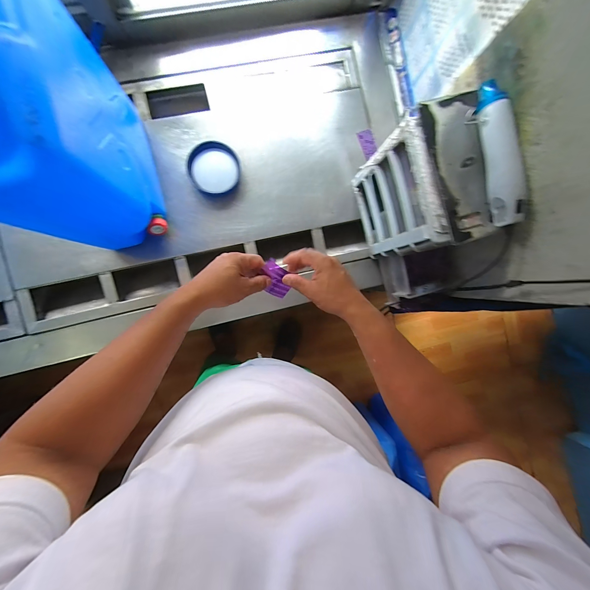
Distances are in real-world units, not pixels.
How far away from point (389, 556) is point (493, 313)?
1442 mm

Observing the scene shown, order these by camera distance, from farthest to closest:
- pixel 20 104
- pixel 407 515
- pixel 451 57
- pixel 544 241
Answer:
pixel 451 57
pixel 544 241
pixel 20 104
pixel 407 515

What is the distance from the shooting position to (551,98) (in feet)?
1.176

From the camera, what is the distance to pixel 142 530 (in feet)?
0.500

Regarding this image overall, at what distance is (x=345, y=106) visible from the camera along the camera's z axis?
65.9 centimetres

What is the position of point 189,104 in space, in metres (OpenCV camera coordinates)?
(-0.251, -0.452, 0.624)

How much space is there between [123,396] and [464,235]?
0.539 meters

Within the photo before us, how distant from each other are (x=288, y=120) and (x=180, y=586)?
2.549 feet

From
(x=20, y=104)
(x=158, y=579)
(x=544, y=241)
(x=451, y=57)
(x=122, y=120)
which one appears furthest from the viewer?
(x=451, y=57)

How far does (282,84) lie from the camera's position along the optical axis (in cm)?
64.0

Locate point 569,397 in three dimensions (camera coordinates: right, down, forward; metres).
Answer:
(1.254, 0.471, 1.203)

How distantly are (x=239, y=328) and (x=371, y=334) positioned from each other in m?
0.905

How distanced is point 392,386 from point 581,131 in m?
0.406

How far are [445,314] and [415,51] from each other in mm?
1010

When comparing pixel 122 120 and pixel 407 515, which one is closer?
pixel 407 515

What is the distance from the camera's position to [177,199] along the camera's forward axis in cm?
63.1

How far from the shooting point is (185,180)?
0.629 metres

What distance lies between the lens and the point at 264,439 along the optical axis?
24.6cm

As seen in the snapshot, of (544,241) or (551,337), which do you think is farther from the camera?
(551,337)

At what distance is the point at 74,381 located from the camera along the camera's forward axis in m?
0.267

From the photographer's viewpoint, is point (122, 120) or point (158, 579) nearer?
point (158, 579)

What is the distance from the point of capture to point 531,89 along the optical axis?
37.7cm

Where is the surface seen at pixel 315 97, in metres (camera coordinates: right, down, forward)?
(0.051, -0.492, 0.655)
